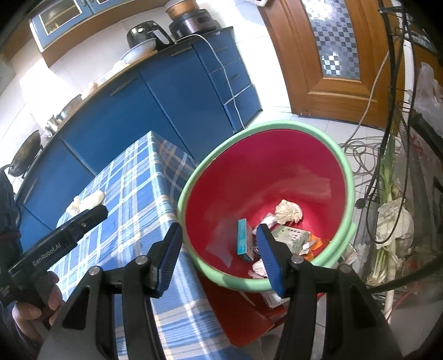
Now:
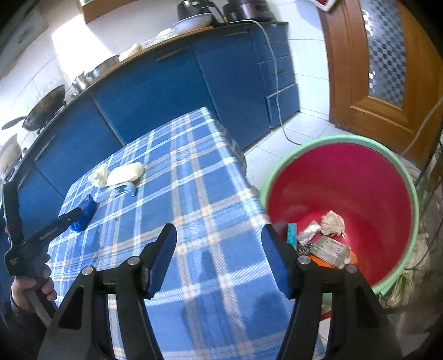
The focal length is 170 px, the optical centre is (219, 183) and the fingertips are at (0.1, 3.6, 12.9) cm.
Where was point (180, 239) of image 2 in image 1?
[119, 242]
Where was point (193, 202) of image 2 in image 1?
[129, 213]
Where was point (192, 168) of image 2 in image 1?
[132, 187]
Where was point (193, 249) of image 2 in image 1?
[126, 247]
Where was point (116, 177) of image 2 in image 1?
[85, 205]
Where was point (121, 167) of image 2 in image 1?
[88, 197]
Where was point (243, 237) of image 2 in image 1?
[154, 233]
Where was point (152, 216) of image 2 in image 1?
[107, 229]
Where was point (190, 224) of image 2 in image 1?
[126, 230]
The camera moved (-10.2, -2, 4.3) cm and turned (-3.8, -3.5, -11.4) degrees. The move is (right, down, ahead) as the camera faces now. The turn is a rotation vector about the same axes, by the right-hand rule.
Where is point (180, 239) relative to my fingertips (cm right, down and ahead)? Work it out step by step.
In image 1: (119, 242)
Lens distortion: too large to triangulate
Depth ≈ 18.0 cm
Right of the camera ≈ -4.4 cm
Down from the camera ≈ 6.3 cm
Offset = (right, down, depth) - fingertips = (-4.4, 6.3, 18.0) - (0.1, 3.6, 12.9) = (-4.5, 2.7, 5.1) cm
Would the fingertips close on that exact spot? no
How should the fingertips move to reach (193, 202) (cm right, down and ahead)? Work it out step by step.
In image 1: (129, 213)
Lens distortion: too large to triangulate
Depth ≈ 21.1 cm
Right of the camera = (x - centre x) × depth / focal length = (193 - 219) × 21.1 / 170 = -3.2 cm
Down from the camera = (y - centre y) × depth / focal length = (202 - 183) × 21.1 / 170 = 2.4 cm
Offset = (right, down, depth) - fingertips = (-3.2, 2.4, 21.1) - (0.1, 3.6, 12.9) = (-3.3, -1.2, 8.2) cm
Would the fingertips close on that exact spot? no
